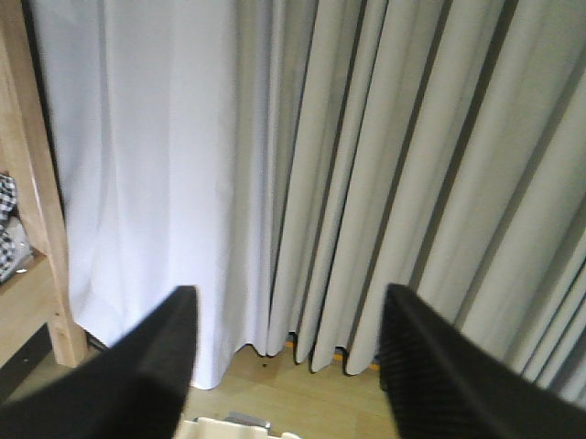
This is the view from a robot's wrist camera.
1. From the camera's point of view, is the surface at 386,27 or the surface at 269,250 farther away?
surface at 269,250
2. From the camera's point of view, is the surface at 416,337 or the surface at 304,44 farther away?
surface at 304,44
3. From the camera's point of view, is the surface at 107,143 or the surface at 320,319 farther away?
surface at 320,319
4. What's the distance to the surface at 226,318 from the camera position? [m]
1.157
